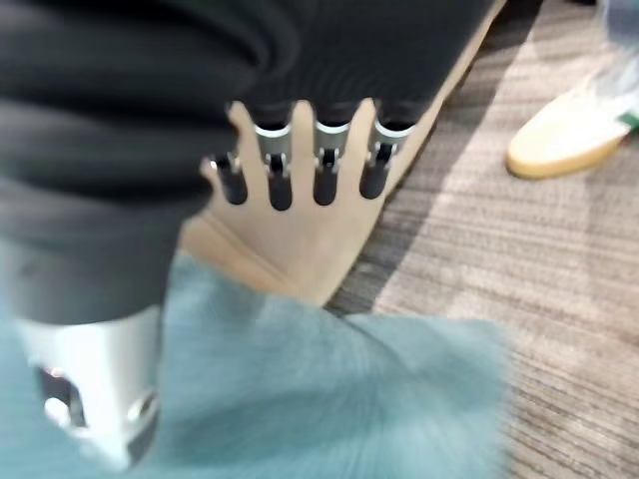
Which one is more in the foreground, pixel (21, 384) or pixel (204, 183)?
pixel (204, 183)
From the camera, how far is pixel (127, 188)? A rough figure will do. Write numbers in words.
five centimetres
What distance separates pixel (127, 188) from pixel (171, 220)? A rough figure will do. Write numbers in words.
one centimetre
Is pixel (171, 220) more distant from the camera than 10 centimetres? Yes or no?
no
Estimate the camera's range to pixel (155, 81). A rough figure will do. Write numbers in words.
five centimetres
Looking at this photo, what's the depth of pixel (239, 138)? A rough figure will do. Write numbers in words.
seven centimetres
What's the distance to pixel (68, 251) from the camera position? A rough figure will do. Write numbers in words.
five centimetres
